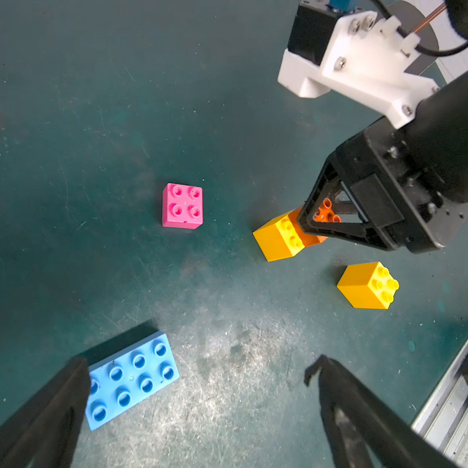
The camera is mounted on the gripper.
(1) Suppose someone pokes the blue brick @ (140, 369) so it slides left in the picture; does it go toward the centre or away from the centre of the frame?
Solution: away from the centre
(2) Which edge of the image, right or left, should be trimmed inward to remove the yellow brick @ (367, 285) while keeping the blue brick @ (140, 369)?
Solution: right
(3) Suppose the picture is spun 180°: on which side of the pink square studded plastic brick @ (182, 197) does the yellow brick @ (367, 285) land, left or right?
Solution: left
(4) If the picture loses rows of pixels from its top, does the blue brick @ (140, 369) outlast the pink square studded plastic brick @ (182, 197)?
Solution: yes
